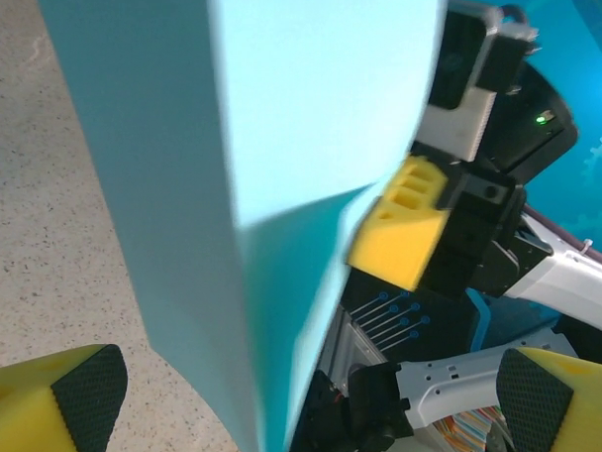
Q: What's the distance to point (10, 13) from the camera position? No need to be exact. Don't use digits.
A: fifty-two centimetres
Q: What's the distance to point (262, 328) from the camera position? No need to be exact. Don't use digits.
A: ten centimetres
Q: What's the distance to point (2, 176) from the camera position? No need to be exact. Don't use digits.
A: thirty-eight centimetres
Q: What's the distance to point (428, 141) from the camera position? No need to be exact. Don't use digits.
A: nineteen centimetres
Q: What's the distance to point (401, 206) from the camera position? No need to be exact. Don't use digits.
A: fourteen centimetres
